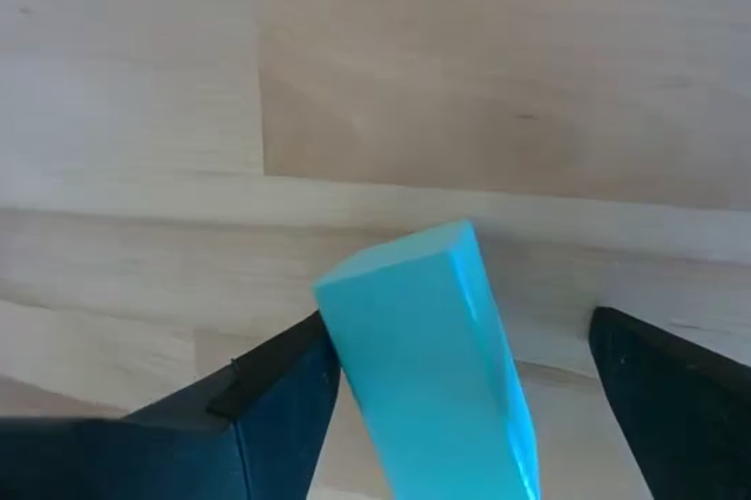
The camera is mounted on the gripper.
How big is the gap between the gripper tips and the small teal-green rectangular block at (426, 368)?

Approximately 23mm.

